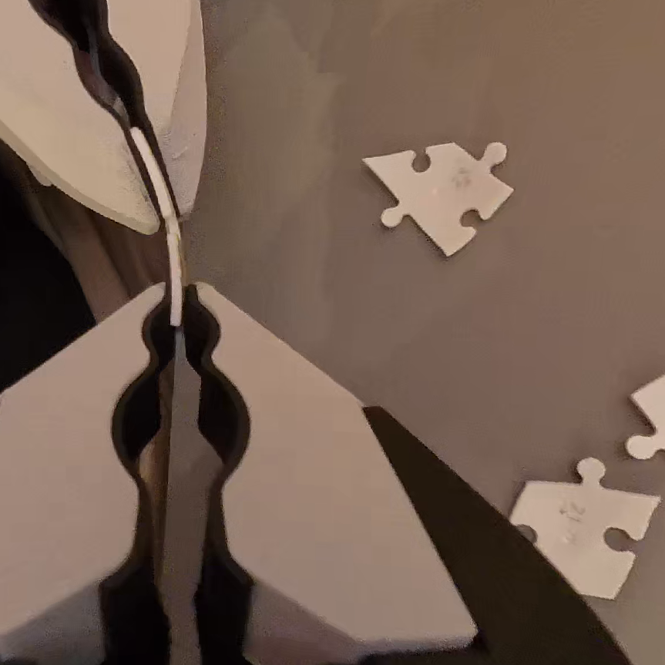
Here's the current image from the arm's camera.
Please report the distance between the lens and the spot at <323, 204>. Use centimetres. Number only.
21.1
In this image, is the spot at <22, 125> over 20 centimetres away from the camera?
No.
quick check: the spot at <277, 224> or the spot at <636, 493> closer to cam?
spot at <636, 493>
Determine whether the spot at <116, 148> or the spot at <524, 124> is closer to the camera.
spot at <116, 148>
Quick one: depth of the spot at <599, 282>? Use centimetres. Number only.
17.8
